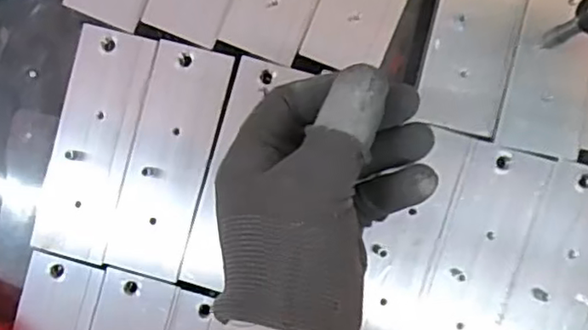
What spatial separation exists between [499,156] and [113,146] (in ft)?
0.663

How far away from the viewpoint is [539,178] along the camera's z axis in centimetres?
34.8

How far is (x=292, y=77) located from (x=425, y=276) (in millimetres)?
126

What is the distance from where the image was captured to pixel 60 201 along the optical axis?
32.9cm

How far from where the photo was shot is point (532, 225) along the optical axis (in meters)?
0.347

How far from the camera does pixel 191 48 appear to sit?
33.6 cm

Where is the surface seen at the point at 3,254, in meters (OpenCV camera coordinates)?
(-0.174, 0.053, 0.360)

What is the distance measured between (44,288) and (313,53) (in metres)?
0.192

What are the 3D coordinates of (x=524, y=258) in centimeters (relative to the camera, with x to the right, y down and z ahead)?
(11.9, 5.0, 34.7)

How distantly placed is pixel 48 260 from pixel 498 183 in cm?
24.3

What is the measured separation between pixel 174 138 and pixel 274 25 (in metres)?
0.079

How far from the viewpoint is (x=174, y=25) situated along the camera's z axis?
0.336 metres

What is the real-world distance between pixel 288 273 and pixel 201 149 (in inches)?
4.62

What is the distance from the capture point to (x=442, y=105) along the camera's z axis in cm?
34.5

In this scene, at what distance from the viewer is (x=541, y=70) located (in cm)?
34.9

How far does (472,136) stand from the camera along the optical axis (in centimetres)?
34.7

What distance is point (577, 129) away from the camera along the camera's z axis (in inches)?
13.74

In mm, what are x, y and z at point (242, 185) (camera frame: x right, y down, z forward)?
(-22, 9, 270)
